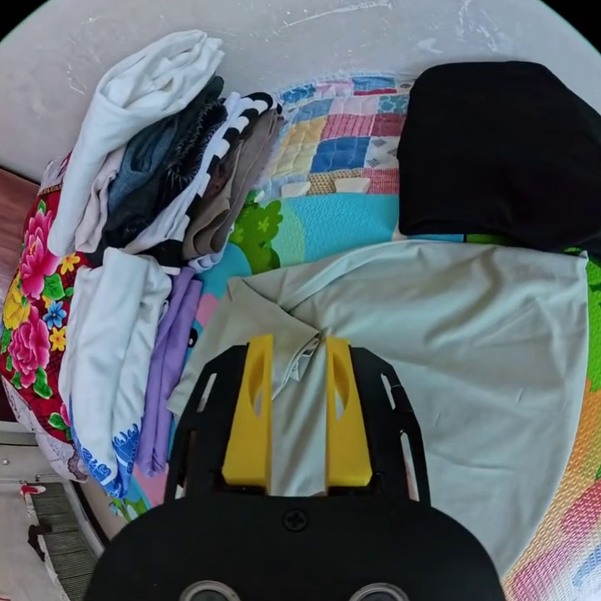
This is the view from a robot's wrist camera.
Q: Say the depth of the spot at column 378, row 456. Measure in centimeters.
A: It's roughly 5.7 centimeters from the lens.
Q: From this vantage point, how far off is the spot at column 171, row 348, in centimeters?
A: It's 34.0 centimeters away.
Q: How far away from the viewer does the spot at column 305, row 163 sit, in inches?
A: Somewhere near 14.8 inches.
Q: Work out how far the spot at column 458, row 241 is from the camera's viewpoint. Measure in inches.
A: Somewhere near 8.6 inches.
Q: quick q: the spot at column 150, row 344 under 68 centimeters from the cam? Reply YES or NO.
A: YES.
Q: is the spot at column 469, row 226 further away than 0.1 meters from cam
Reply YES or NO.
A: YES.
